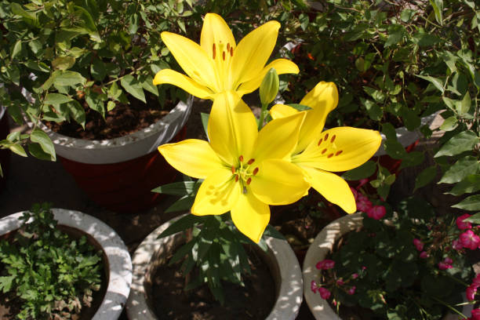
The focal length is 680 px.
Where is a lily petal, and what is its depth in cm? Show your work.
Pixel: (340, 149)
Endpoints: (292, 161), (381, 139)
Size in pixels = sqrt((381 - 292)^2 + (161 - 139)^2) = 92 px
Physical size ≈ 9.6 cm
Depth = focal length * physical size / size in pixels = 680 * 9.6 / 92 = 71.0 cm
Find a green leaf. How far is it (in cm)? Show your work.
Pixel: (177, 188)
Endpoints: (151, 190), (198, 187)
Size in pixels = sqrt((198 - 151)^2 + (190 - 187)^2) = 47 px
Physical size ≈ 5.5 cm
Depth = focal length * physical size / size in pixels = 680 * 5.5 / 47 = 79.6 cm
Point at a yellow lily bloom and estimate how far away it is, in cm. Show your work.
Pixel: (241, 164)
Endpoints: (209, 120), (279, 203)
Size in pixels = sqrt((279 - 209)^2 + (203 - 120)^2) = 109 px
Physical size ≈ 10.8 cm
Depth = focal length * physical size / size in pixels = 680 * 10.8 / 109 = 67.4 cm
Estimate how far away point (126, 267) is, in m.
0.935
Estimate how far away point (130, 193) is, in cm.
111.1
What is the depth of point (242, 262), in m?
0.892
